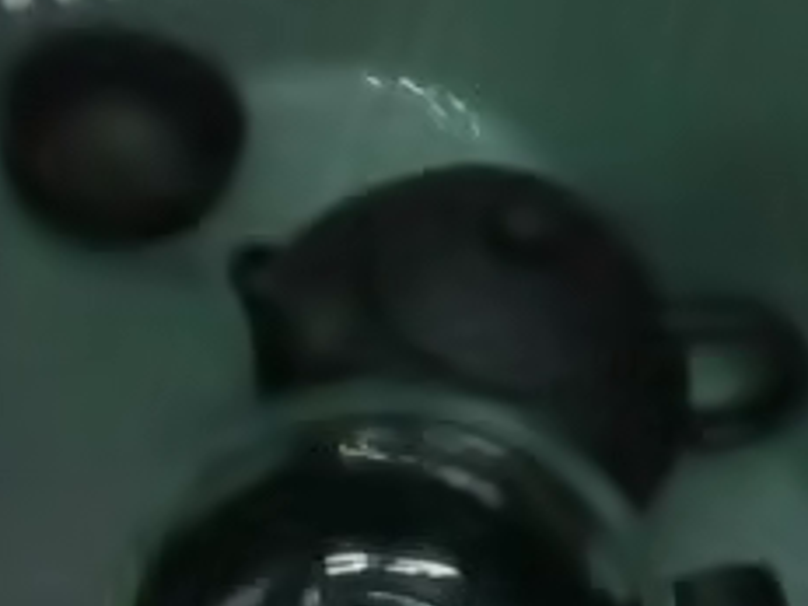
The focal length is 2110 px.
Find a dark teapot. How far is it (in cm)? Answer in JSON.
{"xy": [505, 299], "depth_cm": 37.8}
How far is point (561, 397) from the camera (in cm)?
37.6
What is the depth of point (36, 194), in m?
0.412
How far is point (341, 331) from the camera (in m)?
0.374
